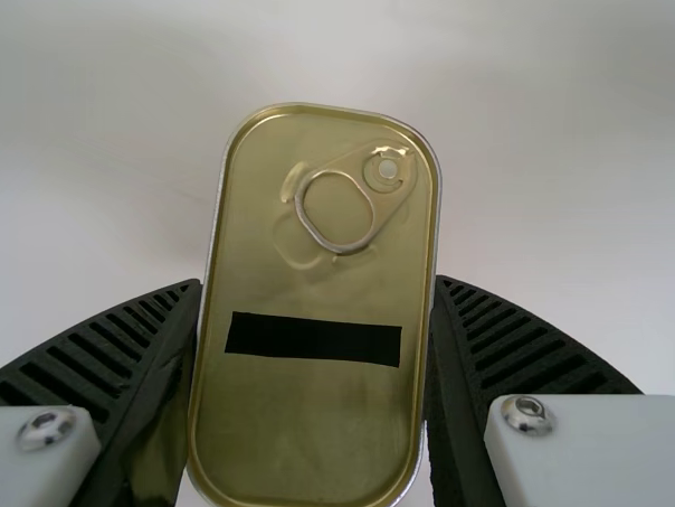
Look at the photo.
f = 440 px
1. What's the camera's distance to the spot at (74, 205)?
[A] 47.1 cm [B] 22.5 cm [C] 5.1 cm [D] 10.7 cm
[B] 22.5 cm
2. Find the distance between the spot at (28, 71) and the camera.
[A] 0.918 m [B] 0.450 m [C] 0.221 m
[C] 0.221 m
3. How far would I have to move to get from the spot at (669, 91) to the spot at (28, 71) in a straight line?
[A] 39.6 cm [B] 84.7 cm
[A] 39.6 cm
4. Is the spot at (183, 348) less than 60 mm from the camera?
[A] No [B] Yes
[A] No
